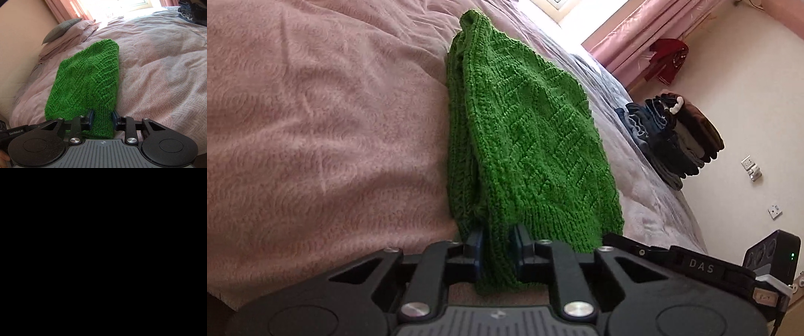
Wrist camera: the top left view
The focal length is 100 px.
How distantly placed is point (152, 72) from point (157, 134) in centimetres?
16.3

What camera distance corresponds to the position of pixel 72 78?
21.0 centimetres

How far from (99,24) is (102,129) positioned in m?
1.306

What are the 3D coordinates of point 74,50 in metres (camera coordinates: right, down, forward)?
(-0.206, -0.278, 0.638)

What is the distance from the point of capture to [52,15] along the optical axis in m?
1.485

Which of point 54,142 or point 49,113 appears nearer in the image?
point 54,142

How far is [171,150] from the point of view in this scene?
39 millimetres

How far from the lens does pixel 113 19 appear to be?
38.96 inches

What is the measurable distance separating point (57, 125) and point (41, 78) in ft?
2.260

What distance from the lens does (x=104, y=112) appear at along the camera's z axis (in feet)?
0.443

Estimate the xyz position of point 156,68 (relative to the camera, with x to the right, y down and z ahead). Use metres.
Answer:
(0.119, -0.048, 0.193)

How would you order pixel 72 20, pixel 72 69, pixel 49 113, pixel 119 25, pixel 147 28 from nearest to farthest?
pixel 49 113, pixel 72 69, pixel 147 28, pixel 119 25, pixel 72 20

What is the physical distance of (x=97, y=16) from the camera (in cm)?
147.3

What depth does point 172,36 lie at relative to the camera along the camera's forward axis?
231mm

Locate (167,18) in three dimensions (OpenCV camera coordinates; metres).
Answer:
(0.424, -0.468, 0.404)

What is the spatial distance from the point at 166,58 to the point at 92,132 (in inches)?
9.30

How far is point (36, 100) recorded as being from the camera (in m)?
0.313

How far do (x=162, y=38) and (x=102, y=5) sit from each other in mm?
1737

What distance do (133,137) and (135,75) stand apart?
0.170 m

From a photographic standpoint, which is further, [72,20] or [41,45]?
[41,45]

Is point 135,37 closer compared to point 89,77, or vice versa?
point 89,77

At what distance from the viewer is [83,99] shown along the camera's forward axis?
0.535 feet

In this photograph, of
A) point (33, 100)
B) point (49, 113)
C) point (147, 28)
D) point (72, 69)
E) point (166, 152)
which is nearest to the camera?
point (166, 152)
